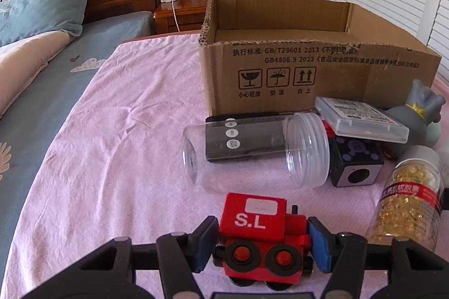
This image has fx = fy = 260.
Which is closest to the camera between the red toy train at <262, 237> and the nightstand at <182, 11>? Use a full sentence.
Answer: In this photo, of the red toy train at <262, 237> and the nightstand at <182, 11>, the one closer to the camera is the red toy train.
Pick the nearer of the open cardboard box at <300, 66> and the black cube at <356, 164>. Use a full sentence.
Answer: Measured from the camera, the closer of the open cardboard box at <300, 66> and the black cube at <356, 164> is the black cube.
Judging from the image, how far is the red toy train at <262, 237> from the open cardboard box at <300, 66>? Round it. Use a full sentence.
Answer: In the real scene, the red toy train at <262, 237> and the open cardboard box at <300, 66> are separated by 0.15 meters, point to point.
